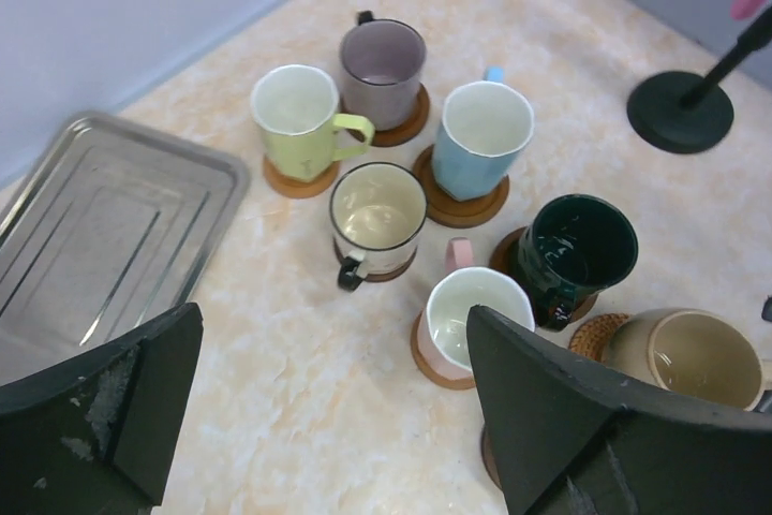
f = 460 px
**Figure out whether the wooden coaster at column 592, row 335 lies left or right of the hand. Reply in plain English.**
With the gripper as reference, the wooden coaster at column 592, row 335 sits to the right.

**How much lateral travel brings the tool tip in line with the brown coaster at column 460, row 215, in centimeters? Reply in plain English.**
The left/right gap between the gripper fingers and the brown coaster at column 460, row 215 measures 14.1 centimeters right.

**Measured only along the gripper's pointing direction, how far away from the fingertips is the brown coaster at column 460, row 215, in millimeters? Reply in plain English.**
Measured along the approach axis, the fingertips are short of the brown coaster at column 460, row 215 by 279 millimeters.

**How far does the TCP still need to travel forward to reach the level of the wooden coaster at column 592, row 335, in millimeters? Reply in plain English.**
In the gripper's forward direction, the gap from the tips to the wooden coaster at column 592, row 335 measures 155 millimeters.

